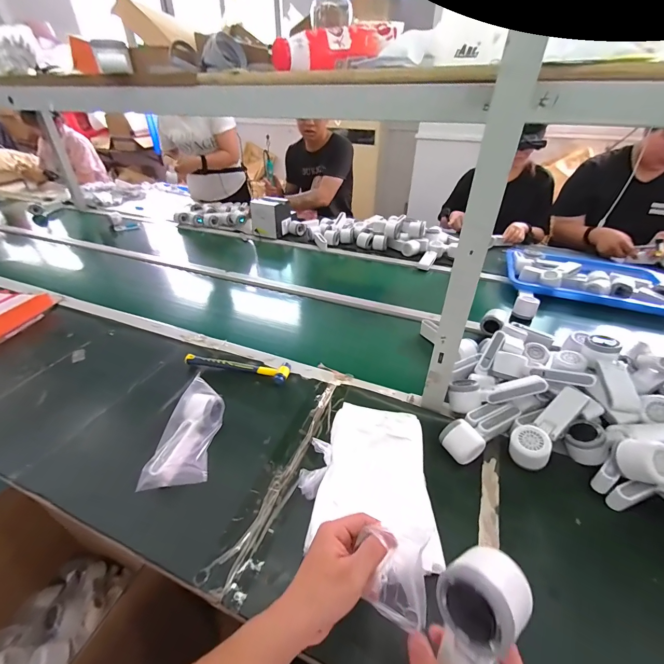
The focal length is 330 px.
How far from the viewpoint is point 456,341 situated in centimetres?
54.7

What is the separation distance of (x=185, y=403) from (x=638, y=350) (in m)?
0.870

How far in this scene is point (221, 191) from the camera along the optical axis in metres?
1.873

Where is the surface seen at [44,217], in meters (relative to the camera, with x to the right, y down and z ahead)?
(-1.446, -0.575, 1.649)

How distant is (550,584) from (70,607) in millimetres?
952

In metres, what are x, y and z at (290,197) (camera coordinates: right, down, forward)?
(-0.194, -0.632, 1.547)

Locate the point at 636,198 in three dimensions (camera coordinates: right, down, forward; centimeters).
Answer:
(135.1, -59.2, 145.4)

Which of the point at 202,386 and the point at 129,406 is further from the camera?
the point at 129,406

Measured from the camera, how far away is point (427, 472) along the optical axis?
1.687ft

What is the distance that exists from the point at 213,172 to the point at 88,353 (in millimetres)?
1321

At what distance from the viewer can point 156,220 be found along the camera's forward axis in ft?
6.296

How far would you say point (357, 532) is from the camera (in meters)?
0.339

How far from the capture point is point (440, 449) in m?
0.559

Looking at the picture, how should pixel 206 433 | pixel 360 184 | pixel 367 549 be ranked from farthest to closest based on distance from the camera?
1. pixel 360 184
2. pixel 206 433
3. pixel 367 549

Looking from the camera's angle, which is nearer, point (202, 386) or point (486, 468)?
point (486, 468)

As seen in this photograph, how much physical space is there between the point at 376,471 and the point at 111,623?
47.2 centimetres

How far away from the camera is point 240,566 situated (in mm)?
441

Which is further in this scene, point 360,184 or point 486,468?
point 360,184

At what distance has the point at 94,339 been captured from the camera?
856mm

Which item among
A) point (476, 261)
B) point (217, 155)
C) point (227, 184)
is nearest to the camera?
point (476, 261)

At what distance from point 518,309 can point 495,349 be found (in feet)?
1.123

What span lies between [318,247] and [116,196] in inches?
52.27

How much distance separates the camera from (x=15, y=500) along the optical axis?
2.268ft
